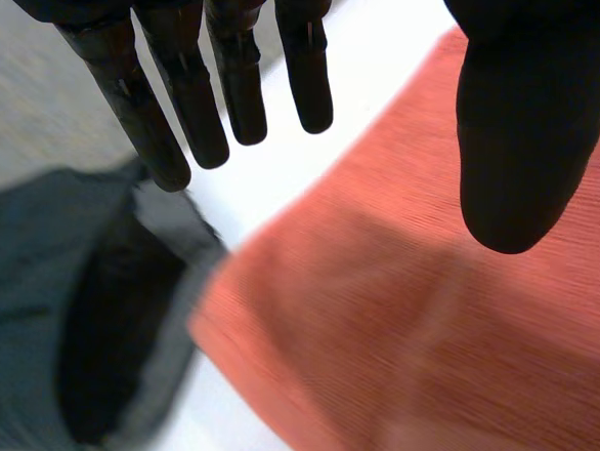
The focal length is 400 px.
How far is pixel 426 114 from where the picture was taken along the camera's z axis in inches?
11.33

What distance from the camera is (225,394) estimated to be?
9.03 inches

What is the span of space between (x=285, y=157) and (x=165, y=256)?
14.8 centimetres

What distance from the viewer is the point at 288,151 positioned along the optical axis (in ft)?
1.284

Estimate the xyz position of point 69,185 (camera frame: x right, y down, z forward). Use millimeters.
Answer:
(-212, -37, 370)

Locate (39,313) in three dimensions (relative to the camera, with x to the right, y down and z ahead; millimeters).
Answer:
(-141, 47, 217)

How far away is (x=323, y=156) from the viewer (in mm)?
342

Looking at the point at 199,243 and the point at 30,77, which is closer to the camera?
the point at 199,243

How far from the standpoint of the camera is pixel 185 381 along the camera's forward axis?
0.249m

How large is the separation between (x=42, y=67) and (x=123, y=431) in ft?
1.697

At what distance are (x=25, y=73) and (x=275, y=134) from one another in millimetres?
374

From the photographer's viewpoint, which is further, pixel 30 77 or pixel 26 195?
pixel 30 77

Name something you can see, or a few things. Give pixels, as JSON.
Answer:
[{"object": "towel", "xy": [437, 338]}]

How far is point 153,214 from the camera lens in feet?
1.048

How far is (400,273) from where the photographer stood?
206 mm

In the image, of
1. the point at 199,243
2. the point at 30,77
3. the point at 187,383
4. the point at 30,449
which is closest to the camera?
the point at 30,449

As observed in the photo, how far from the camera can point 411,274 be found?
20.3cm
